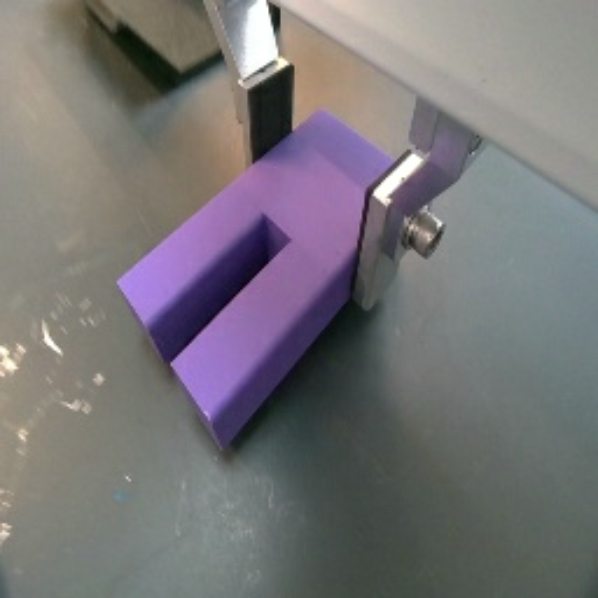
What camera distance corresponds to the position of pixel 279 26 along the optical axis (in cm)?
24.0

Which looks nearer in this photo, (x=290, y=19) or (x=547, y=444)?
(x=547, y=444)

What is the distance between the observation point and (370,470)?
122mm

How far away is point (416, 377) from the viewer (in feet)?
0.448

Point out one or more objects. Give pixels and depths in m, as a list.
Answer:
- grey floor (468,468): 0.123 m

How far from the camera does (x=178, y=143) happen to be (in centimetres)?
19.0

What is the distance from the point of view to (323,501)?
0.118 m

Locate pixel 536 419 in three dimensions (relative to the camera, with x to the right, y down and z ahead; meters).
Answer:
(0.088, 0.032, 0.130)

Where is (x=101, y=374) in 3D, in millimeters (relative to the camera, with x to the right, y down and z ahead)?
(-71, 20, 135)

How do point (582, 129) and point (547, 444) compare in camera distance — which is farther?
point (547, 444)

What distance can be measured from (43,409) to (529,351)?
18.2 cm

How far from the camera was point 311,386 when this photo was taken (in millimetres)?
134

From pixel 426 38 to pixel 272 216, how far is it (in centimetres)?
7.6

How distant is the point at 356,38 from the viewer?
0.071 m

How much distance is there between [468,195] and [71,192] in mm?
192

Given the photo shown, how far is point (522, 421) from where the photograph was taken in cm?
13.0

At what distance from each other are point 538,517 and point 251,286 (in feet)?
0.353

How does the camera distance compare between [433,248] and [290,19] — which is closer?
[433,248]
